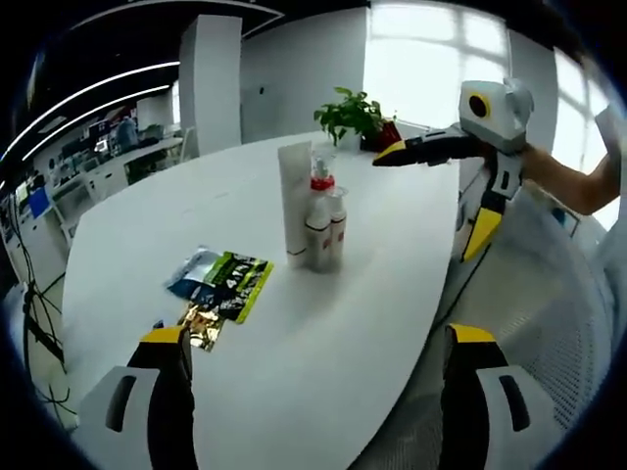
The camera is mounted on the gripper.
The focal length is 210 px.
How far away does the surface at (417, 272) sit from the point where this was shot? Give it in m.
I'd estimate 0.323 m.
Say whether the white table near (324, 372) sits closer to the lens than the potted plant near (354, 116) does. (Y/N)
Y
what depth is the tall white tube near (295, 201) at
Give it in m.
The tall white tube near (295, 201) sits about 0.258 m away.
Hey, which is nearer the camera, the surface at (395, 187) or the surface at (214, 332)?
Pretty sure it's the surface at (214, 332).
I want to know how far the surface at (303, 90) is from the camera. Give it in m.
I'd say 2.468 m.
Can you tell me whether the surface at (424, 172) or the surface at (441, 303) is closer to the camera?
Looks like the surface at (441, 303).
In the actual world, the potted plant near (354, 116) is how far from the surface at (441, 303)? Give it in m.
I get 0.938 m.
